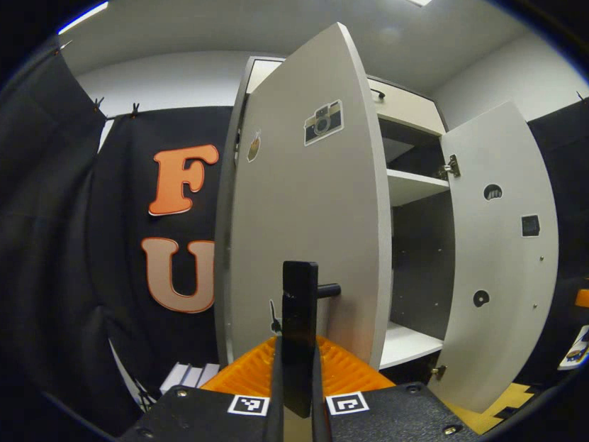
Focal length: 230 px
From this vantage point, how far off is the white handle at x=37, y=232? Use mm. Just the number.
No white handle in view

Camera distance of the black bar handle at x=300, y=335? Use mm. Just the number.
110

